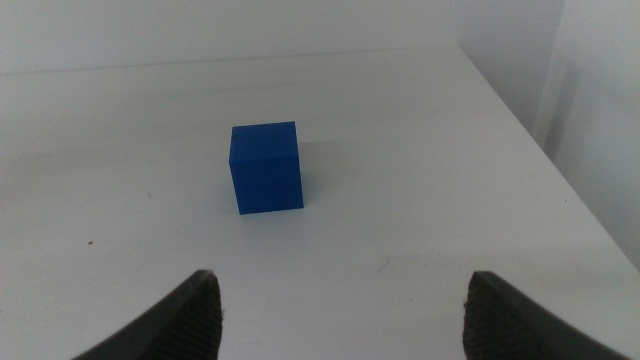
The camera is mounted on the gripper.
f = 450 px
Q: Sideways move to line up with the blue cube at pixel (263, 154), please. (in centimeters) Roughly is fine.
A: 5 centimeters left.
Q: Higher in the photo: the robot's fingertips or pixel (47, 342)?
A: The robot's fingertips.
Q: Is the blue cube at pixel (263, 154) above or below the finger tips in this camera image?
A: Above.
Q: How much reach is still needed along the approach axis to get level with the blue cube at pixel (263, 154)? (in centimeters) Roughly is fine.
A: Approximately 21 centimeters.
